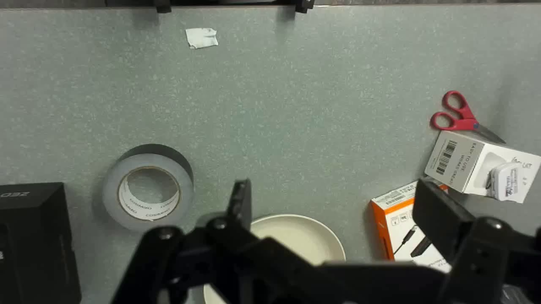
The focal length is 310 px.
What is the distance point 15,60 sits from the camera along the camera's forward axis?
391 mm

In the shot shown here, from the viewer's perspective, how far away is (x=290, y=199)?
532mm

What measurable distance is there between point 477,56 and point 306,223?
413 mm

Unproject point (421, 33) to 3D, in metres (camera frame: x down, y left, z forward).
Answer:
(-0.193, -0.240, 0.500)

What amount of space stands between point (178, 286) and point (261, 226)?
43.1 cm

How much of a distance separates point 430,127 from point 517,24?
0.225m

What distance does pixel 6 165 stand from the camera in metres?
0.422

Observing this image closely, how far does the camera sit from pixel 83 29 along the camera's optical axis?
0.397m

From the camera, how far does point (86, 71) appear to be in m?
0.411

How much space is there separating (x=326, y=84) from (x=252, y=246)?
0.428 meters

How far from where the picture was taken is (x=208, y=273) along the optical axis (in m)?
0.116

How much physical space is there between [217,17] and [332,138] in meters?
0.257

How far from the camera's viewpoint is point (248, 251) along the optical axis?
0.306 ft

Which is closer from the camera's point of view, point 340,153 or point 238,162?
point 238,162

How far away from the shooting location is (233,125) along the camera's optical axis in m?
0.475

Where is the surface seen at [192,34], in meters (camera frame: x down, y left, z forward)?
(-0.163, 0.109, 0.427)

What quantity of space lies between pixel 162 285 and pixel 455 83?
1.956ft

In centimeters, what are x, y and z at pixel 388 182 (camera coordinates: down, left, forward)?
(5.4, -21.3, 57.0)

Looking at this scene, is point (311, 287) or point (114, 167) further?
point (114, 167)

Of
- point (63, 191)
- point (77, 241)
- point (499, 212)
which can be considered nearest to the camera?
point (63, 191)

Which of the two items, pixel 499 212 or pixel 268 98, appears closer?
pixel 268 98

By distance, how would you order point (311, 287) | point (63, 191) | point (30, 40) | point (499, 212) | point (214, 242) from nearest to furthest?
point (311, 287)
point (214, 242)
point (30, 40)
point (63, 191)
point (499, 212)

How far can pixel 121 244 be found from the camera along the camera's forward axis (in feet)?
1.599
